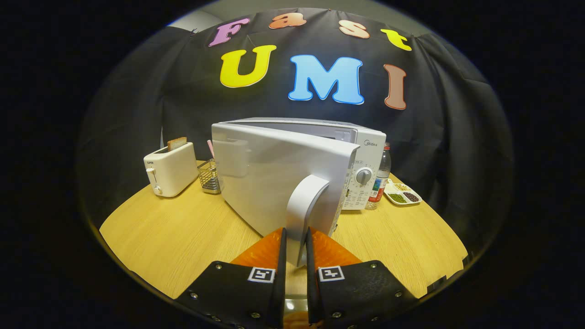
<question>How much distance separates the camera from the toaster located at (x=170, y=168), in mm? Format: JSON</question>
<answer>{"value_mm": 352}</answer>
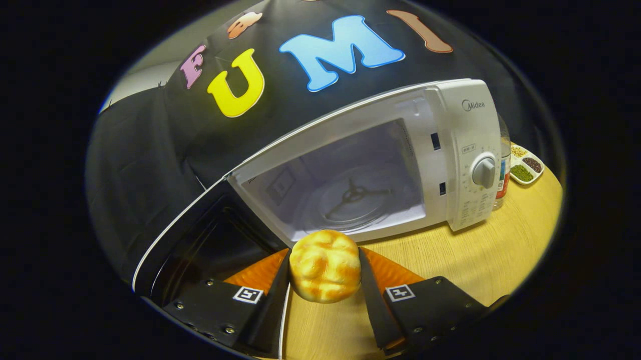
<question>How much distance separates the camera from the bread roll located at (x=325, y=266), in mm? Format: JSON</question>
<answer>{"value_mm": 110}</answer>
